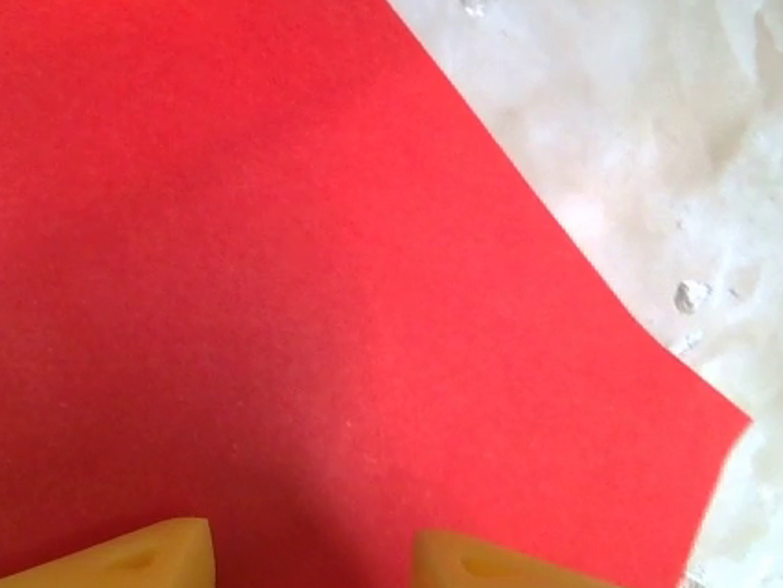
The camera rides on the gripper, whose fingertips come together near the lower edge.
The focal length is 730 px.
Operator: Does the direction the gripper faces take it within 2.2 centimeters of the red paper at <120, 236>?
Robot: No
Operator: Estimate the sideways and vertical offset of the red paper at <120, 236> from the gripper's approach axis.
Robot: 2.4 centimeters to the left; 3.9 centimeters up
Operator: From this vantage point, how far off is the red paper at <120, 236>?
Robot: 9.0 centimeters
